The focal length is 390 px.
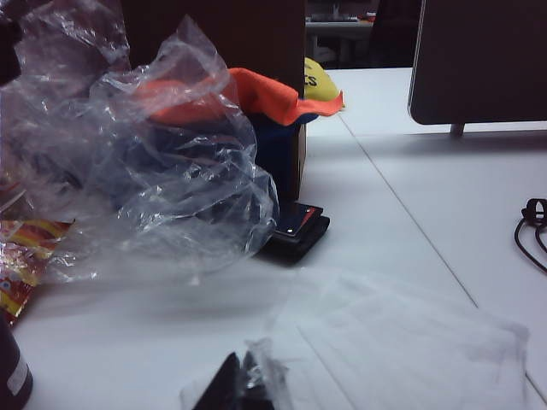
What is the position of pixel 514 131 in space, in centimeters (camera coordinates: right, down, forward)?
(45.8, -14.0, 75.9)

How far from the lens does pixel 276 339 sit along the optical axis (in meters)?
0.306

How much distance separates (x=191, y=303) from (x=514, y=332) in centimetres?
26.9

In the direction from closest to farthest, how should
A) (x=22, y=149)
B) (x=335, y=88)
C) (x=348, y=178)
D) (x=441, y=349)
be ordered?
1. (x=441, y=349)
2. (x=22, y=149)
3. (x=348, y=178)
4. (x=335, y=88)

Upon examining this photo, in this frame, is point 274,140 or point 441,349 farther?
point 274,140

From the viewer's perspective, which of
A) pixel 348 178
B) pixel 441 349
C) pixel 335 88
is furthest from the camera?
pixel 335 88

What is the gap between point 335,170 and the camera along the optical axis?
23.53 inches

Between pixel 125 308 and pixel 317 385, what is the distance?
17.9 cm

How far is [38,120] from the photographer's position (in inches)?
15.96

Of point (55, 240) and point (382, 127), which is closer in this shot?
point (55, 240)

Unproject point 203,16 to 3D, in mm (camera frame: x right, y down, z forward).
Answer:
(-115, -289, 604)

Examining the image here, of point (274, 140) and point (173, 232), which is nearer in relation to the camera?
point (173, 232)

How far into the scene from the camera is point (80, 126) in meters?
0.379

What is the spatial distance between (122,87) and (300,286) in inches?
9.35

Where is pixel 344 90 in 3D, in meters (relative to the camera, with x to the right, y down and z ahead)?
(0.184, -0.316, 1.080)

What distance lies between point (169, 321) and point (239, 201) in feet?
0.394

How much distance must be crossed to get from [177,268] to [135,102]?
0.162 metres

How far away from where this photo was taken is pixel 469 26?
0.647 m

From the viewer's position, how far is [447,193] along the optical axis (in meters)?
0.530

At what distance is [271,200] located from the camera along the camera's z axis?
0.361 metres

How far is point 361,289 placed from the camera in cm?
35.5

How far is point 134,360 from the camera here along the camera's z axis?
291 millimetres

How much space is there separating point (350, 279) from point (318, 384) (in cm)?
12.2
